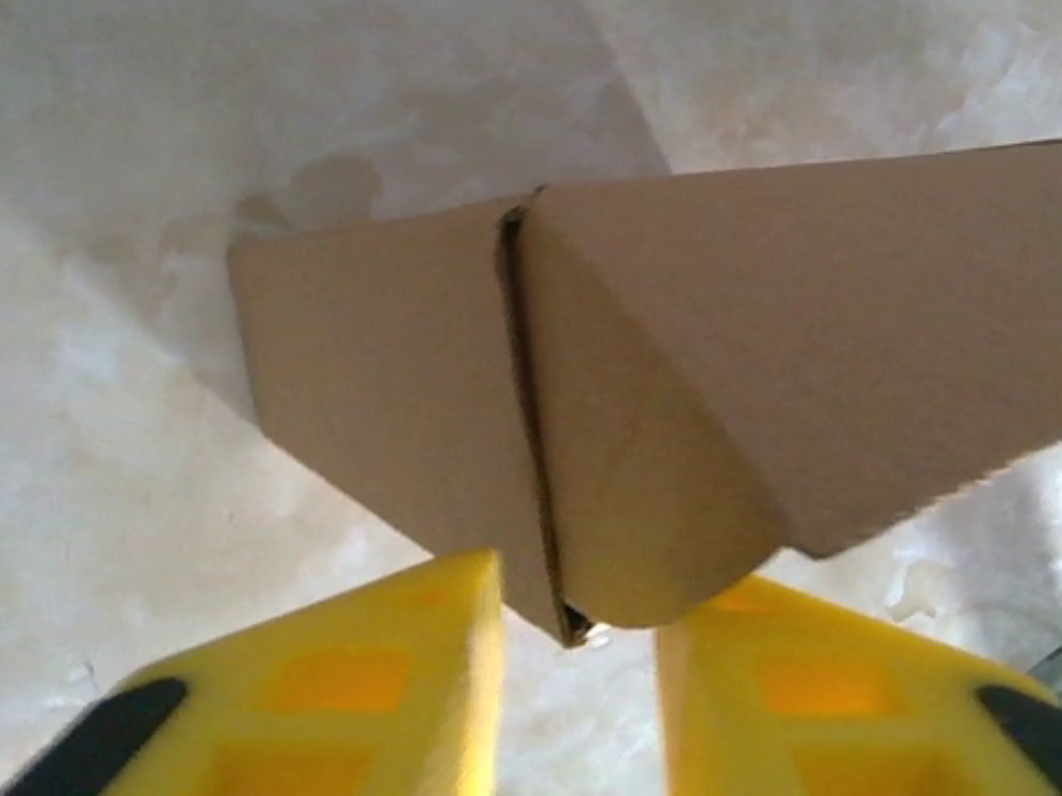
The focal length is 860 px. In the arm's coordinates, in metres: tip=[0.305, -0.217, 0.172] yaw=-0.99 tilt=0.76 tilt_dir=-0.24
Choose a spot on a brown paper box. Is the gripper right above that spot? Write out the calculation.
Brown paper box: at (638, 386)
Where the gripper would land: (565, 588)
Error right in the image ≈ -0.004 m
Error up in the image ≈ 0.024 m
Image right, in the arm's axes = (cos(yaw), sin(yaw)) = (cos(-0.99), sin(-0.99)) = (0.549, -0.836)
Image up, in the arm's axes = (-sin(yaw), cos(yaw)) = (0.836, 0.549)
Move = error right · image right + error up · image up = -0.004 · (0.549, -0.836) + 0.024 · (0.836, 0.549) = (0.018, 0.017) m
Goal = tip + move = (0.305, -0.217) + (0.018, 0.017) = (0.323, -0.200) m
Length of the move = √(0.018² + 0.017²) = 0.025 m
Lined up (within 0.02 m)? 0.025 ≥ 0.02, so no
